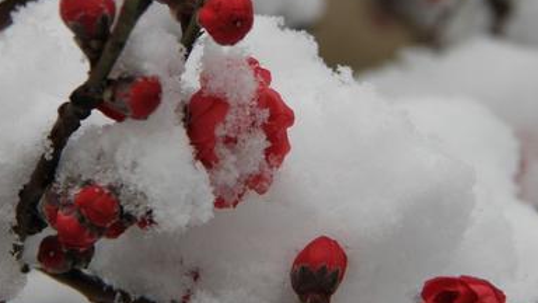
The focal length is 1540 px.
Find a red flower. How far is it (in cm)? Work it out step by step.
Pixel: (220, 143)
Edge pixels: (226, 206), (254, 59)
Size in the image = sqrt((254 - 226)^2 + (206 - 59)^2) = 150 px
True size ≈ 2.9 cm
Depth = focal length * true size / size in the image = 1540 * 2.9 / 150 = 29.8 cm
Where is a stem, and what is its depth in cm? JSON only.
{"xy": [79, 111], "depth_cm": 29.4}
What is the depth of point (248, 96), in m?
0.30
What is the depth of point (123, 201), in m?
0.30
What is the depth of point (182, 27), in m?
0.30
